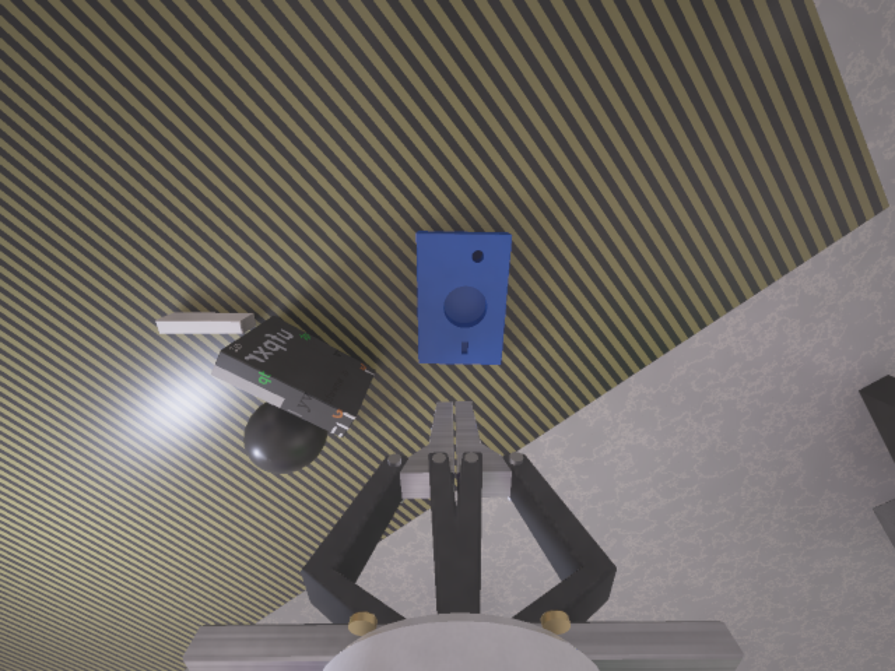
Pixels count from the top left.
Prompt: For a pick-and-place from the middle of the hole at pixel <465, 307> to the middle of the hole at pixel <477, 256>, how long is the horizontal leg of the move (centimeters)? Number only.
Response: 4.1

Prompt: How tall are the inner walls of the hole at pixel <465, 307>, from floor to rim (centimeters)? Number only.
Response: 1.2

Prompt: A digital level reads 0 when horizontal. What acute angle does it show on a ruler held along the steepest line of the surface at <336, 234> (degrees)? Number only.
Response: 0

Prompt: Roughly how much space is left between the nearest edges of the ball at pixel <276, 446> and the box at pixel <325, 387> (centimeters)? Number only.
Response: 2.3

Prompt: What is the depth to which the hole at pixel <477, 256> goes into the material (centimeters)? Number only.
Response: 1.4

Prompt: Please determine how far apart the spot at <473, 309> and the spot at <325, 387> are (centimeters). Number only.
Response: 13.1

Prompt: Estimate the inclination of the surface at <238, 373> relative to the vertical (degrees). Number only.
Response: 90

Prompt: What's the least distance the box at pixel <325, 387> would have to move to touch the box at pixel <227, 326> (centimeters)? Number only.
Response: 0.9

